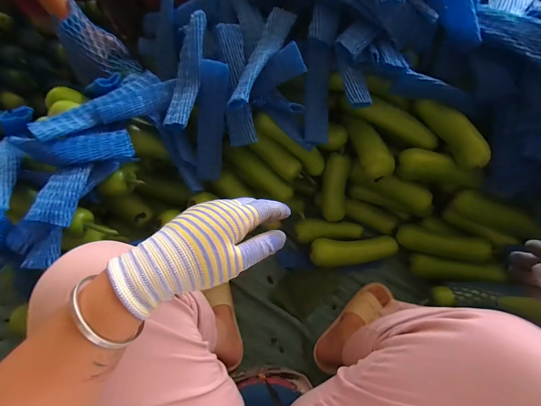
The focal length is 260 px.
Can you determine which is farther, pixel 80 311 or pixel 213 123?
pixel 213 123

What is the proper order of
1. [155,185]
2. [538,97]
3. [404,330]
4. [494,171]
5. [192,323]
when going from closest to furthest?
[404,330], [192,323], [538,97], [494,171], [155,185]

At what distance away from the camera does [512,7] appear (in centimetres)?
52.1

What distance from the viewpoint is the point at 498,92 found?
0.497m

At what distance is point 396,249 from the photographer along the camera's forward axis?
2.198 ft

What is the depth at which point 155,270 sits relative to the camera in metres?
0.194

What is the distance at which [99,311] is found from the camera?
190mm

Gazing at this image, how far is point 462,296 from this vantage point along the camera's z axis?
564 mm

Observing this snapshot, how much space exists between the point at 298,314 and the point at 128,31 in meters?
1.123

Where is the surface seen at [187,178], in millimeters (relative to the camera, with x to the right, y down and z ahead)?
(-179, -54, 553)

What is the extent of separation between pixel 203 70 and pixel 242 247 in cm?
40.2

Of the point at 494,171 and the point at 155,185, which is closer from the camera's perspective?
the point at 494,171

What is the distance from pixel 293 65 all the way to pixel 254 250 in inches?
15.55

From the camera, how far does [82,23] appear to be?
531 millimetres

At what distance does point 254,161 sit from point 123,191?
0.980ft

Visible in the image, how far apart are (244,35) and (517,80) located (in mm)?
524

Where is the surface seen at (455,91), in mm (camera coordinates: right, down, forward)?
(393, -237, 543)

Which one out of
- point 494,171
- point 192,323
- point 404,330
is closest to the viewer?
point 404,330

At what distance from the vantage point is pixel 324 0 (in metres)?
0.502

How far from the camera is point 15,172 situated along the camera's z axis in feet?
1.476

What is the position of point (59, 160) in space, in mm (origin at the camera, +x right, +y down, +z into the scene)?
(-341, -69, 414)

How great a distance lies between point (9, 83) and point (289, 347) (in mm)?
1213

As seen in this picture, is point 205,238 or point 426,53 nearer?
point 205,238
